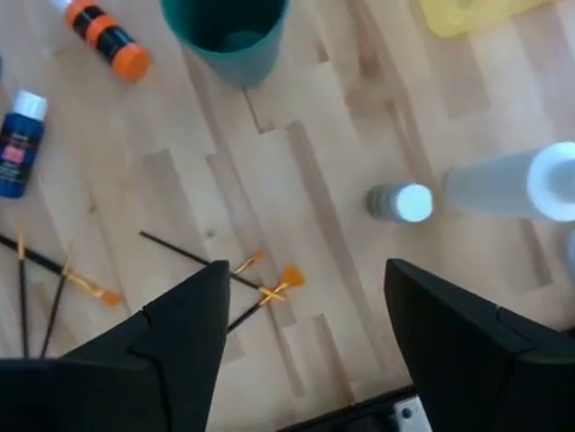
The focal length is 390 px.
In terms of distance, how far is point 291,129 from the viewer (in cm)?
37.5

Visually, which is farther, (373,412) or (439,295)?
(373,412)

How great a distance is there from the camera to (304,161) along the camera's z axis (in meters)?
0.376

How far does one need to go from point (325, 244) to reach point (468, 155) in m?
0.162

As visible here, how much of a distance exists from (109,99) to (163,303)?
13.98 inches

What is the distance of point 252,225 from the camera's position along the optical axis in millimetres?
379

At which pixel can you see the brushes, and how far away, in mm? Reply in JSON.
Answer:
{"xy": [42, 261], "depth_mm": 375}

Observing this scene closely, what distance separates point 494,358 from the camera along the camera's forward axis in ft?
0.203

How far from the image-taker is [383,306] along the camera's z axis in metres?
0.382

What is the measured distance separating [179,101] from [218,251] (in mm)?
150

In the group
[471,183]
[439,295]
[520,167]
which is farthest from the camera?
[471,183]

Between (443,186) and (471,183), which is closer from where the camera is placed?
(471,183)

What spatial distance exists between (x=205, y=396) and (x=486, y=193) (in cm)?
28.1

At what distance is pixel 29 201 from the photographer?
378mm

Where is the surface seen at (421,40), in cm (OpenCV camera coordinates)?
(12.7, -16.8, 37.2)

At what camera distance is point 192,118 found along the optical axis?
0.374 m

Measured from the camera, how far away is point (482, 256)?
1.244ft

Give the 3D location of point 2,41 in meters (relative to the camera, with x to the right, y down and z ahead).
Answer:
(-0.280, -0.171, 0.372)
